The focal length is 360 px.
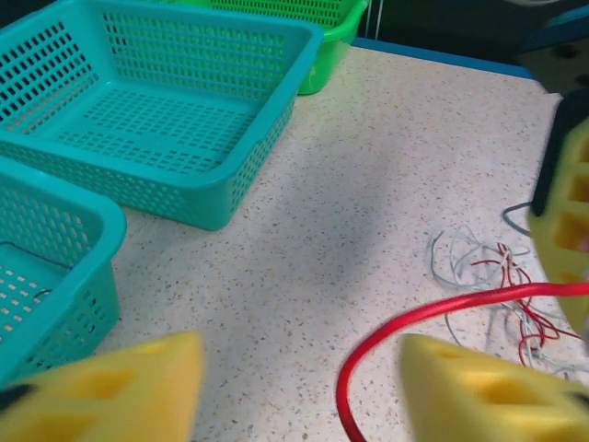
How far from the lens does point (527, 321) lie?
0.913 ft

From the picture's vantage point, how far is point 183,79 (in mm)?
474

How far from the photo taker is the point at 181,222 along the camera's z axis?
344 mm

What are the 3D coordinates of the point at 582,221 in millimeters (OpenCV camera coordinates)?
(82, 0, 101)

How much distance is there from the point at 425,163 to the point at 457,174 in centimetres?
3.6

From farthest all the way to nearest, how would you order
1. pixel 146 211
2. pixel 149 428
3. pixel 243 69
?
1. pixel 243 69
2. pixel 146 211
3. pixel 149 428

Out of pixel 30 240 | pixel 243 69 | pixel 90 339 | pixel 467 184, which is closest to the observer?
pixel 90 339

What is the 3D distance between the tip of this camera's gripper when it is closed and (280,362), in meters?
0.186

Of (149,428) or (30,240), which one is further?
(30,240)

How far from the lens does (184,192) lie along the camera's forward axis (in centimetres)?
27.9

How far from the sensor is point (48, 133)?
43.8 cm

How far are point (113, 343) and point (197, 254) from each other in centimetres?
9.7

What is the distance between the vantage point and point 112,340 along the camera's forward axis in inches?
10.95

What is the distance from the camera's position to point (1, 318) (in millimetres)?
287

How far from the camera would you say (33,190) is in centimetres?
24.5

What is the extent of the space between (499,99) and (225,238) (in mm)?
407

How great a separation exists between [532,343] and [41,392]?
31.1cm

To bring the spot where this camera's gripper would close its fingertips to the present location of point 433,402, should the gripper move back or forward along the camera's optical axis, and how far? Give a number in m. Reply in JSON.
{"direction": "back", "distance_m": 0.020}

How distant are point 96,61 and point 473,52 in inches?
22.21

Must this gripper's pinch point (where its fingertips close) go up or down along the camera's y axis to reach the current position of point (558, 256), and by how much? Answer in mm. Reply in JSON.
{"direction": "up", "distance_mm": 24}

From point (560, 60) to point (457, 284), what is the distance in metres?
0.221

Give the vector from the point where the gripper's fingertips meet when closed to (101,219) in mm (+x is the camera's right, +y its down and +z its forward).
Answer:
(-121, -35, 127)

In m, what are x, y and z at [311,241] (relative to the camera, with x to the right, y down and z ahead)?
(0.016, 0.020, 0.335)

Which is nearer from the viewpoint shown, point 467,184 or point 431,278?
point 431,278

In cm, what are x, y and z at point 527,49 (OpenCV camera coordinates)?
(7.9, -5.8, 12.0)

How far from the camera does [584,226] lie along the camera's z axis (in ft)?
0.335
